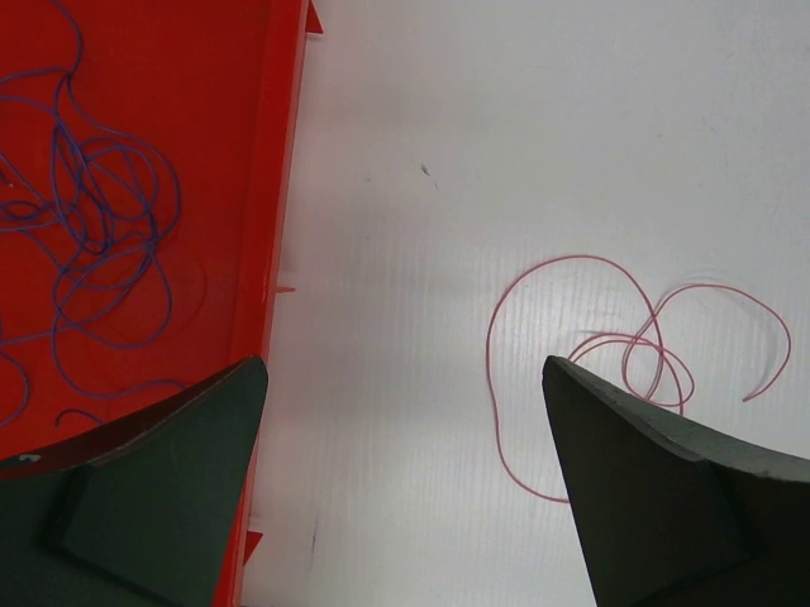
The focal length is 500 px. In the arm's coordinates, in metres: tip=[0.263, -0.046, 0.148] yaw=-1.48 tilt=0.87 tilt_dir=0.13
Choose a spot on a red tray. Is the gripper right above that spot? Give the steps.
Red tray: pixel (195, 76)
Going straight down, the gripper lands at: (416, 335)
Error right in the picture ≈ -0.128 m
Error up in the picture ≈ 0.151 m
Picture right, in the arm's axes = (cos(yaw), sin(yaw)) = (cos(-1.48), sin(-1.48)) = (0.091, -0.996)
Picture up, in the arm's axes = (-sin(yaw), cos(yaw)) = (0.996, 0.091)
Move = error right · picture right + error up · picture up = -0.128 · (0.091, -0.996) + 0.151 · (0.996, 0.091) = (0.139, 0.141) m
New position = tip + move = (0.263, -0.046) + (0.139, 0.141) = (0.402, 0.095) m
Distance to move = √(0.139² + 0.141²) = 0.198 m
Lined up (within 0.02 m)? 0.198 ≥ 0.02, so no
